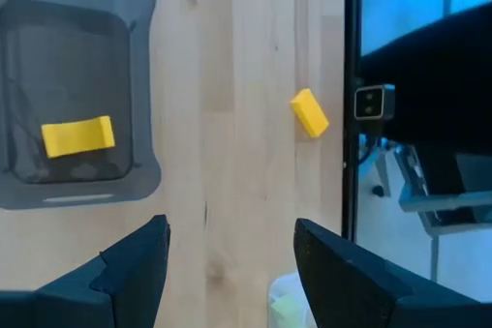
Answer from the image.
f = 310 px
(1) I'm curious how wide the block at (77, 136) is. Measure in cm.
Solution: About 3.2cm.
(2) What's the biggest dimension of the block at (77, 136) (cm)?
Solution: About 6.2cm.
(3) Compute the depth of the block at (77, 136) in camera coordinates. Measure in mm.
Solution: About 314mm.
